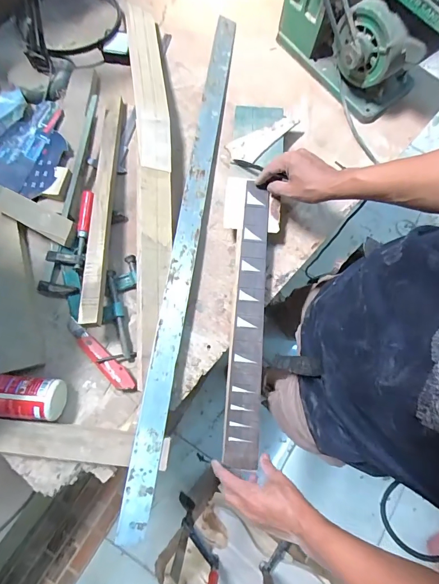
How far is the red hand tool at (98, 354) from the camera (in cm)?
62.5
